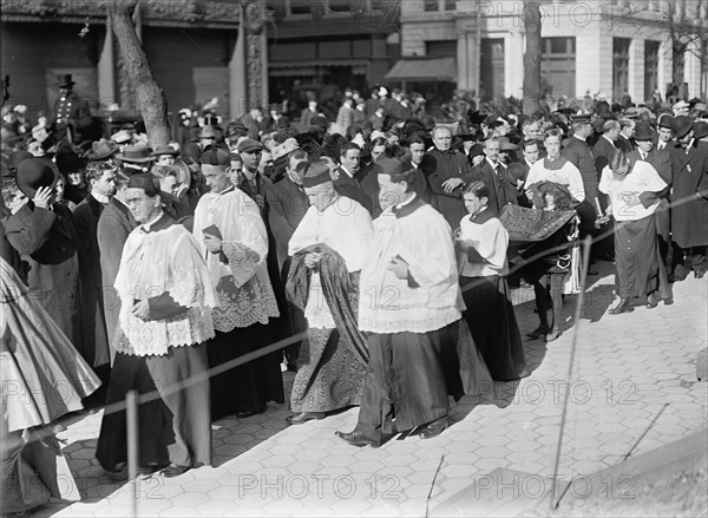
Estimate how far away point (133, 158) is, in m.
8.18
